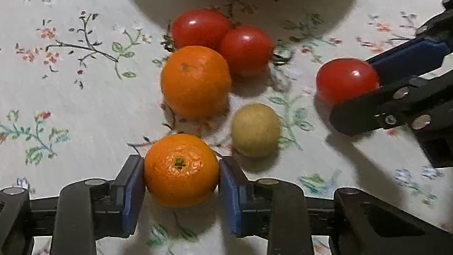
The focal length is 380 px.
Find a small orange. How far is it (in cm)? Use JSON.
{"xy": [181, 170], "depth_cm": 14.4}
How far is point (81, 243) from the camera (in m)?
0.073
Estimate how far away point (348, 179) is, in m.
0.175
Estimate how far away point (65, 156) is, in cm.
18.7
